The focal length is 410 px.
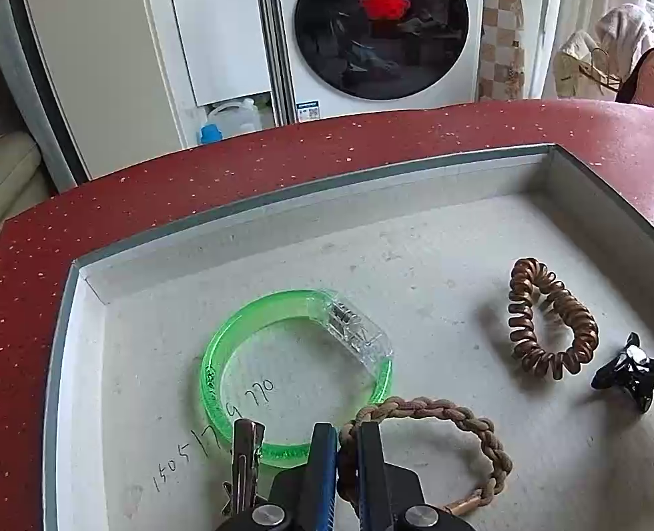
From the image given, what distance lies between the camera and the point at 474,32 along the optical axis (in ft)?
3.425

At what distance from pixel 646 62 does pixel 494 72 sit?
63.8 centimetres

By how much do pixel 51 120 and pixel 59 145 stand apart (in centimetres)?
6.9

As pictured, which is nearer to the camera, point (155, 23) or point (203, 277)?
point (203, 277)

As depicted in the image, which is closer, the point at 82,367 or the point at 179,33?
the point at 82,367

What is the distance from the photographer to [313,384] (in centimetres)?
15.8

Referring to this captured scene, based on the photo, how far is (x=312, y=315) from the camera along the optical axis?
0.170 m

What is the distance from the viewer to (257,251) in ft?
0.708

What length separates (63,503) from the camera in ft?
0.340

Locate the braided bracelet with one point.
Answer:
[468,417]

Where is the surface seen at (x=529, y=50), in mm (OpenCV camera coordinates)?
(680, -784, 1176)

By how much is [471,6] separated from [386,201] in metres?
1.132

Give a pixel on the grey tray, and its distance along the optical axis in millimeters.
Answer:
(91,299), 190 millimeters

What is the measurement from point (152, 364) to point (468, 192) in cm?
19.4

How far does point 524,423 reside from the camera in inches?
5.34

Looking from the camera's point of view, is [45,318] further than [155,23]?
No

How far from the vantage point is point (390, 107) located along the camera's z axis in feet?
3.912

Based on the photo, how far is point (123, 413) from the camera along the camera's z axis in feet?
0.513

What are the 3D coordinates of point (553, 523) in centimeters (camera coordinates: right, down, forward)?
(7.9, 8.7, 10.6)

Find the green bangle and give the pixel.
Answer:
(238,339)
